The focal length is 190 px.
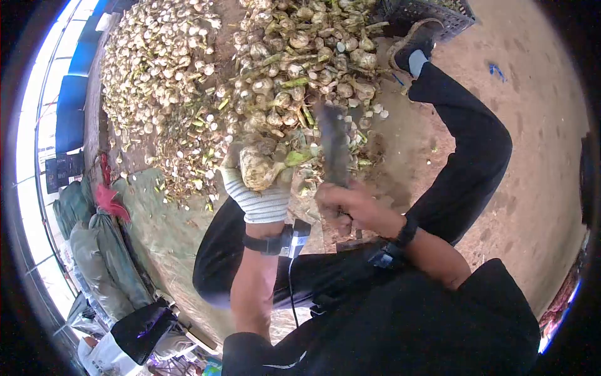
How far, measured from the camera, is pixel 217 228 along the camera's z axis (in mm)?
430

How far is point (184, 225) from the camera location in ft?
2.913

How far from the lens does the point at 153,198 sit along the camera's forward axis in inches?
37.09

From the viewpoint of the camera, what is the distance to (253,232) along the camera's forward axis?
294mm

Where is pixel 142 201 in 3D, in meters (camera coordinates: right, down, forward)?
(-1.156, 0.147, 1.017)

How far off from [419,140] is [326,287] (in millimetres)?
558

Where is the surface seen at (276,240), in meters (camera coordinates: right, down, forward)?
(-0.042, 0.095, 0.299)

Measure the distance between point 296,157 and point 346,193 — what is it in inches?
3.44

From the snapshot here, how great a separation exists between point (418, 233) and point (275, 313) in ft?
3.179

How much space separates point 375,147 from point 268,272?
0.513 metres

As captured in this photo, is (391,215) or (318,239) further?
(318,239)

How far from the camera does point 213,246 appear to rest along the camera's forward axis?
0.382 meters

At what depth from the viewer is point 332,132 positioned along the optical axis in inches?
24.73

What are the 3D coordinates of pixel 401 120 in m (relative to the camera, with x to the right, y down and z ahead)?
(0.341, -0.210, 0.577)

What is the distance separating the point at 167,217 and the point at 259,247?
0.981 metres

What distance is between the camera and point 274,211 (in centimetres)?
28.9

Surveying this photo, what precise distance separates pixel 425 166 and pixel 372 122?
9.91 inches

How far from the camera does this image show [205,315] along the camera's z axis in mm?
1084

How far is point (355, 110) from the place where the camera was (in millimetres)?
598
